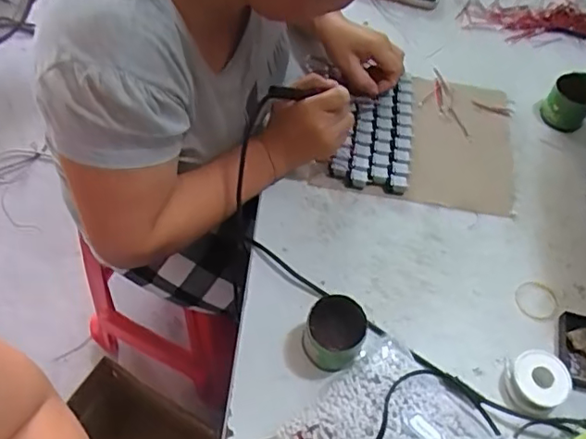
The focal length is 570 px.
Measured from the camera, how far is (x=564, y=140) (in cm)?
73.9

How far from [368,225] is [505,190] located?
0.192 m

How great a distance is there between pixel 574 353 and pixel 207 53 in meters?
0.635

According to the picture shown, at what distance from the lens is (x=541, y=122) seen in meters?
0.749

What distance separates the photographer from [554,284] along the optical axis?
2.079 ft

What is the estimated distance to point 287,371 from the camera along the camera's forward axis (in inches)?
22.01

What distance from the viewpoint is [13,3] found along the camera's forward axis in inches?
66.66

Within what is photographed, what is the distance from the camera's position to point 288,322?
58.0 centimetres

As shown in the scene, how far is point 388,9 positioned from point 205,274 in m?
0.479

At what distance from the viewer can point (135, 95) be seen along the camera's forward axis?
488 millimetres

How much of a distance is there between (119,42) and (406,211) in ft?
1.176

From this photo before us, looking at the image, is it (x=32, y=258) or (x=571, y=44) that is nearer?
(x=571, y=44)

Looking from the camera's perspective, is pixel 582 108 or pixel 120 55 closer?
pixel 120 55

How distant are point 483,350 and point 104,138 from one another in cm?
41.9

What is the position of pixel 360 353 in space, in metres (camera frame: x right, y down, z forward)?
(0.064, 0.126, 0.543)

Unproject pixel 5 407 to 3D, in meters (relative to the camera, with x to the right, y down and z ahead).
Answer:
(-0.164, 0.107, 0.332)

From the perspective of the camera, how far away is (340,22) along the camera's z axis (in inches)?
28.70

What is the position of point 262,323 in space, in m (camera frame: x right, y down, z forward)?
(-0.031, 0.104, 0.582)

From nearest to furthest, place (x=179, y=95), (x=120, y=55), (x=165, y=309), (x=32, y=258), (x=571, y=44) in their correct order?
(x=120, y=55) → (x=179, y=95) → (x=571, y=44) → (x=165, y=309) → (x=32, y=258)

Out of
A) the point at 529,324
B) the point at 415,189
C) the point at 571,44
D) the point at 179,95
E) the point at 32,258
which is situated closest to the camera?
the point at 179,95

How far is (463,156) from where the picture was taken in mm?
715

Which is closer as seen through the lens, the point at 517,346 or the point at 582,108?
the point at 517,346

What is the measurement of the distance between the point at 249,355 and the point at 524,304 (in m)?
0.295
